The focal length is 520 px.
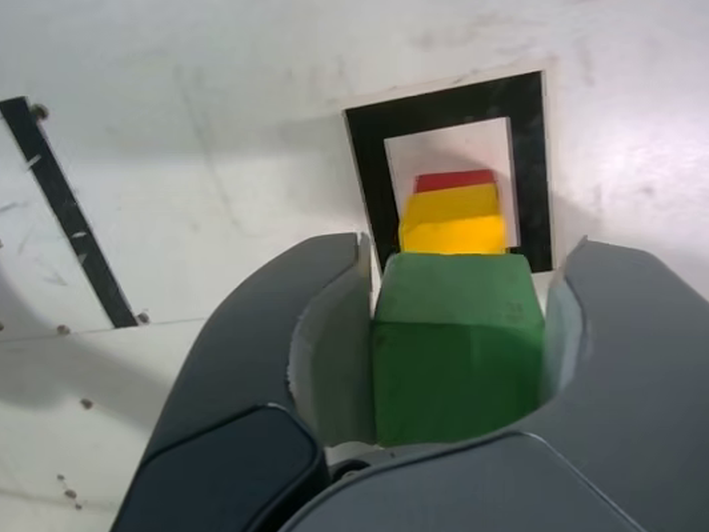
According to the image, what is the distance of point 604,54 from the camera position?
0.779 feet

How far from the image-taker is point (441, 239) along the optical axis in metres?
0.22

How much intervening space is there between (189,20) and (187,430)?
0.24m

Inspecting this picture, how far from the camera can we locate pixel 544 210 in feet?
0.90

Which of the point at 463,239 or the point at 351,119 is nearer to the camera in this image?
the point at 463,239

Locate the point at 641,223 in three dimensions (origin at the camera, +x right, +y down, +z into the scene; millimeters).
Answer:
(151, -22, 268)

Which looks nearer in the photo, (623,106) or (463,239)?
(463,239)

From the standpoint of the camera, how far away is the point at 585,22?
0.765 ft

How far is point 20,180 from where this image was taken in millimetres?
318

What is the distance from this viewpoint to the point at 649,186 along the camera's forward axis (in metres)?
0.26

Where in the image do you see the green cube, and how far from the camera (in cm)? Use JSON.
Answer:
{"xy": [456, 344], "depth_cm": 10.9}

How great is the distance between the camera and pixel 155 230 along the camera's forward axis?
31.8 centimetres

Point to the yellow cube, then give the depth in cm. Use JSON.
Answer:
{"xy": [455, 223], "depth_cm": 21.4}

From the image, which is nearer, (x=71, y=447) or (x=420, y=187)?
(x=420, y=187)

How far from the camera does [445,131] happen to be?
0.27 metres

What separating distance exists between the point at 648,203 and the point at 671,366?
228 mm

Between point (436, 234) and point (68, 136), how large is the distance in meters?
0.22

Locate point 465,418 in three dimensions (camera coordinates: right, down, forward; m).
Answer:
(0.025, 0.034, 0.113)

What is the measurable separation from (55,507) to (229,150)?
391 mm
